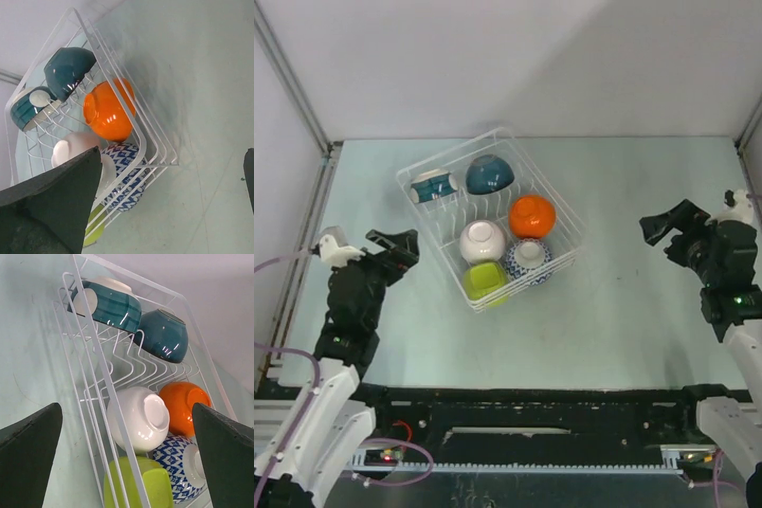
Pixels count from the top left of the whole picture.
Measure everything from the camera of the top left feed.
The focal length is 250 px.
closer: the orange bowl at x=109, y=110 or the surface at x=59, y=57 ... the orange bowl at x=109, y=110
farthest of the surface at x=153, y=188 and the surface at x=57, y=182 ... the surface at x=153, y=188
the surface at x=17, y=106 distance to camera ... 578mm
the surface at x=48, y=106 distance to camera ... 579mm
